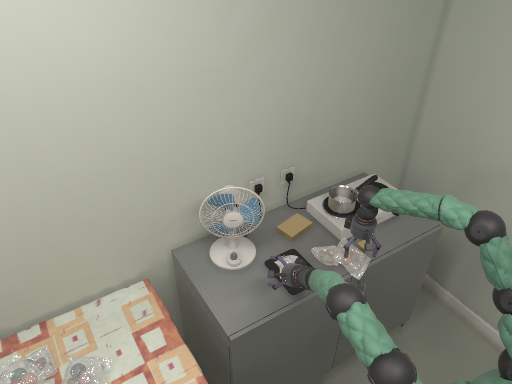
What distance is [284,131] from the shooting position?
195.4cm

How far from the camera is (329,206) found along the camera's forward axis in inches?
81.21

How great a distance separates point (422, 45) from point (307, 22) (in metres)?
0.788

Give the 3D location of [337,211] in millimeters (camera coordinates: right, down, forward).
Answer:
(387, 93, 2033)

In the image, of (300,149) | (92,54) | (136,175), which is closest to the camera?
(92,54)

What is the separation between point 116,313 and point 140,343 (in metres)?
0.189

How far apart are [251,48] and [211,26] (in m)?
0.196

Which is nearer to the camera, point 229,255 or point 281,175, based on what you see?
point 229,255

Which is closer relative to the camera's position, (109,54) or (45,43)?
(45,43)

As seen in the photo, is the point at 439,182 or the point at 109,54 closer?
the point at 109,54

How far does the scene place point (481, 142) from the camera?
2.181m

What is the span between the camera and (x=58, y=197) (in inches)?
59.76

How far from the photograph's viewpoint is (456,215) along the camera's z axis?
1.167 meters

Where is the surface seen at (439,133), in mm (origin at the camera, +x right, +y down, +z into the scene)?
(1019, -325, 2379)

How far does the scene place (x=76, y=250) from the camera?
5.500 ft

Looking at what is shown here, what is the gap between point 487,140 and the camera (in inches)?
84.62

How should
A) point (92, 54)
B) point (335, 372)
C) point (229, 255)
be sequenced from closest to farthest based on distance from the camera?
point (92, 54) → point (229, 255) → point (335, 372)

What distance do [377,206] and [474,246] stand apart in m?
1.407

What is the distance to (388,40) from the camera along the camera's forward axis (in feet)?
6.606

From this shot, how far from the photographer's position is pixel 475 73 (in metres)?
2.092

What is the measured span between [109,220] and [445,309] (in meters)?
2.140

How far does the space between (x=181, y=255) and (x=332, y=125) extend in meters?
0.958

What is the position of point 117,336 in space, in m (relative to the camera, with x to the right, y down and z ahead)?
(-0.543, 0.566, 1.679)
